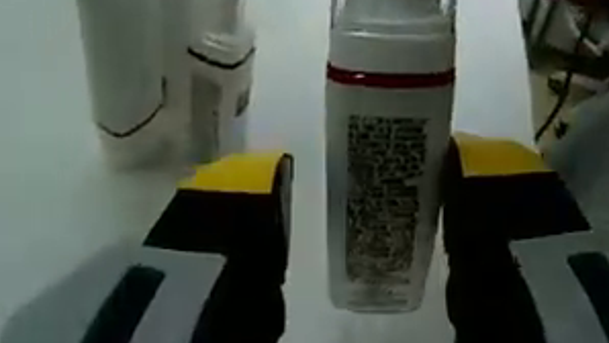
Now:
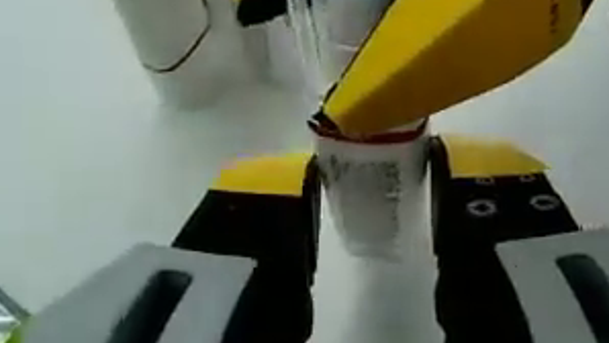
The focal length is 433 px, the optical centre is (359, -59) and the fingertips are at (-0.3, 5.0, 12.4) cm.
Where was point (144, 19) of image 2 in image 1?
[108, 86]
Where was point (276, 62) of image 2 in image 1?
[223, 146]
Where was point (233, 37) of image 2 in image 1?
[184, 116]
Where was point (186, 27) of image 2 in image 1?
[146, 103]
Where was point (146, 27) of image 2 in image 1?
[108, 93]
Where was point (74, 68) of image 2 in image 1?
[23, 103]
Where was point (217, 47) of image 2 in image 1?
[167, 123]
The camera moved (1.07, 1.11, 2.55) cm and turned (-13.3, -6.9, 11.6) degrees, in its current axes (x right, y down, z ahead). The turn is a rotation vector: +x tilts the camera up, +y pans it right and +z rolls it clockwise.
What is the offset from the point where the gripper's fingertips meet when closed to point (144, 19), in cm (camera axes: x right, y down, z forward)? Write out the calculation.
Same point in image 1: (108, 86)
Lens distortion: too large to triangulate
Depth by eye ≈ 16.8 cm
Right of the camera ≈ -9.3 cm
Down from the camera ≈ 3.4 cm
Offset = (right, down, depth) - fingertips = (-9.3, 3.4, 16.8) - (-0.3, 5.0, 12.4) = (-9.0, -1.6, 4.4) cm
Would the fingertips close on that exact spot? no
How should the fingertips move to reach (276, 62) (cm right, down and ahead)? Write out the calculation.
Same point in image 1: (223, 146)
Lens distortion: too large to triangulate
Depth by eye ≈ 20.5 cm
Right of the camera ≈ -4.1 cm
Down from the camera ≈ 6.0 cm
Offset = (right, down, depth) - fingertips = (-4.1, 6.0, 20.5) - (-0.3, 5.0, 12.4) = (-3.8, 1.0, 8.1) cm
Would the fingertips close on that exact spot? no
